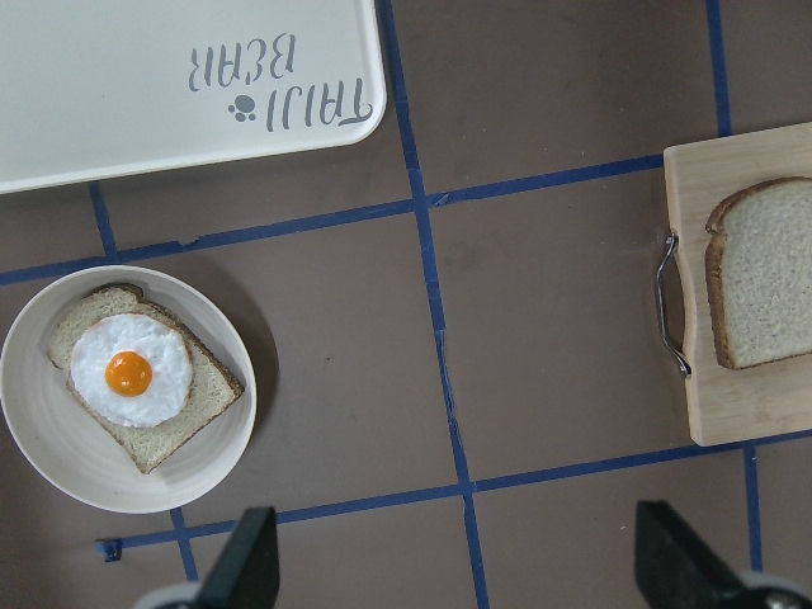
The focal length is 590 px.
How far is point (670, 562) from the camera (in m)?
0.126
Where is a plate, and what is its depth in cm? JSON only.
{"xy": [57, 437], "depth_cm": 47.5}
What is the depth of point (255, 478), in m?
0.492
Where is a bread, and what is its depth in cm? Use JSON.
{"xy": [216, 390], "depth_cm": 45.8}
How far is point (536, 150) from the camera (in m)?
0.448
